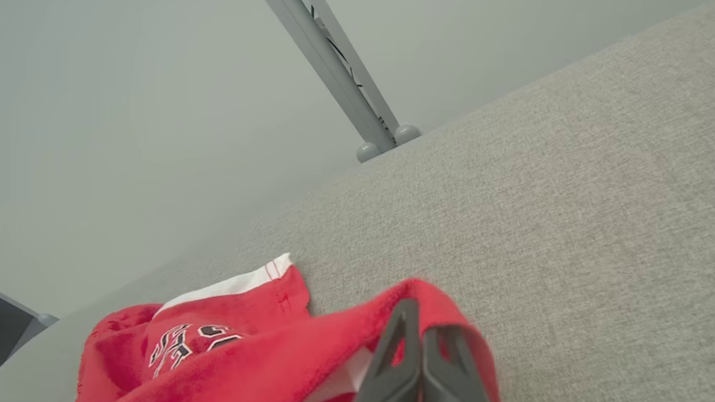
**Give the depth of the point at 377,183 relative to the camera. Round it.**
31 centimeters

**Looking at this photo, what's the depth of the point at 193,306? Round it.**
24 centimeters

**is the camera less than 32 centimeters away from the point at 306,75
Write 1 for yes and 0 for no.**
0

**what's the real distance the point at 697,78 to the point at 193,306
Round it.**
29 centimeters

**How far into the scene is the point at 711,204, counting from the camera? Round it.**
14 centimeters

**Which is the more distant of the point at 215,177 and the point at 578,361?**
the point at 215,177

